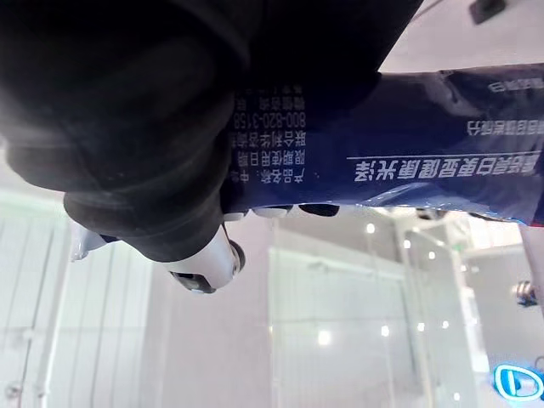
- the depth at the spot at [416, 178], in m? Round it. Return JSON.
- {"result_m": 0.09}
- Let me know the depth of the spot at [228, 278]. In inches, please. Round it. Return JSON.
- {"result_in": 4}
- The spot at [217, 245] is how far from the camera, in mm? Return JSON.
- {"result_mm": 93}
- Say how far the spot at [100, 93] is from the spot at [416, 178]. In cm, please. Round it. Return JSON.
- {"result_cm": 9}
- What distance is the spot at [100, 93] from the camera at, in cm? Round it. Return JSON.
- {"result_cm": 4}
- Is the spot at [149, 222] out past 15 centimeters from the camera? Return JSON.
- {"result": false}
